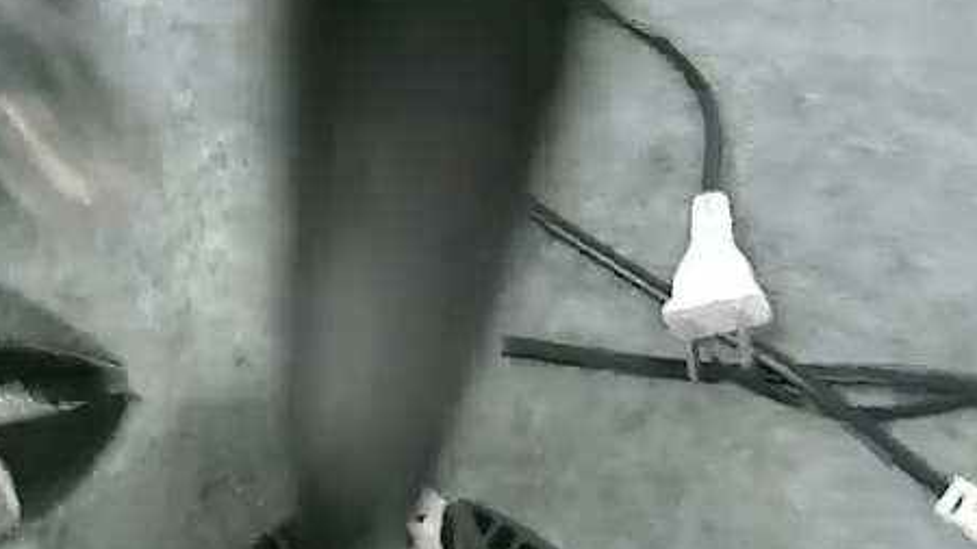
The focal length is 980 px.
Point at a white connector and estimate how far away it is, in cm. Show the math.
Pixel: (717, 298)
Endpoints: (666, 299), (749, 266)
Size in the image = sqrt((749 - 666)^2 + (299 - 266)^2) = 89 px
Physical size: about 2.1 cm
Depth = focal length * physical size / size in the image = 980 * 2.1 / 89 = 23.1 cm
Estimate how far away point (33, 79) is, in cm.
34.0
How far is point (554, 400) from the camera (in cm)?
25.1
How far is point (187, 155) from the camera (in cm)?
31.5
